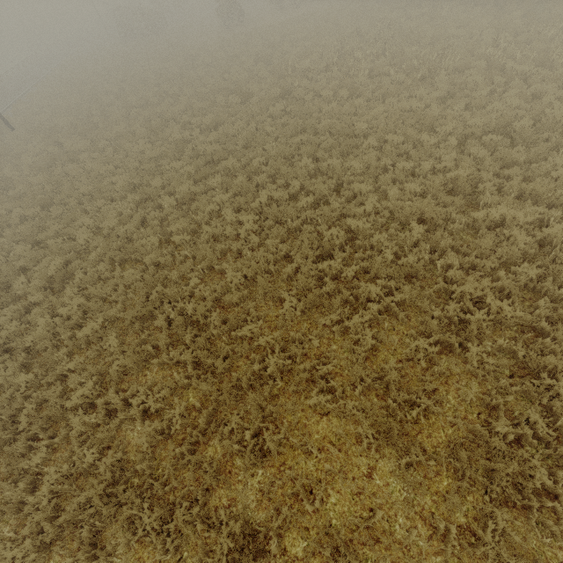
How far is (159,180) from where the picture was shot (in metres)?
11.8

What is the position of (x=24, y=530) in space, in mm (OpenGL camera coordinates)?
(-4535, -4395, -4961)

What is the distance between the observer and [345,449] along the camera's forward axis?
5070mm

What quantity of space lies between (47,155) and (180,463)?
18691 mm

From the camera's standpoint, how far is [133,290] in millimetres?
8477

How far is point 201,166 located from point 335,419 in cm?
1127

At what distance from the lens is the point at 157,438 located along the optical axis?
5.56m

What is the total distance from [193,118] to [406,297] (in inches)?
613

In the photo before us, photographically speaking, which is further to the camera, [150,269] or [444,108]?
[444,108]

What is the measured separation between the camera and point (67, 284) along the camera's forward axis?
911cm

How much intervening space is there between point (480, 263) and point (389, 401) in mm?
4004

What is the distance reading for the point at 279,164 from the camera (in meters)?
10.5

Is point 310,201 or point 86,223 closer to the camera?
point 310,201

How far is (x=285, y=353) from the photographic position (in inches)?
253

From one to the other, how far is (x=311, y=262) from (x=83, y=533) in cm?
692

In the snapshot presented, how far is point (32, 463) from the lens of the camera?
227 inches

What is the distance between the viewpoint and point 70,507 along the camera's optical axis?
16.8 feet

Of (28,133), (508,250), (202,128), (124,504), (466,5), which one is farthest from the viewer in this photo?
(28,133)

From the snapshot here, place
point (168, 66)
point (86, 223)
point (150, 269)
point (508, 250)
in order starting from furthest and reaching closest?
point (168, 66) > point (86, 223) > point (150, 269) > point (508, 250)

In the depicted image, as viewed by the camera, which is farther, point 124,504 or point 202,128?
point 202,128

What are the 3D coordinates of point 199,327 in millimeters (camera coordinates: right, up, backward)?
(-2147, -1205, -7348)

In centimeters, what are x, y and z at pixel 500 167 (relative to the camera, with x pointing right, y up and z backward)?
(669, 349, -862)

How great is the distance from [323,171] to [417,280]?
569 cm
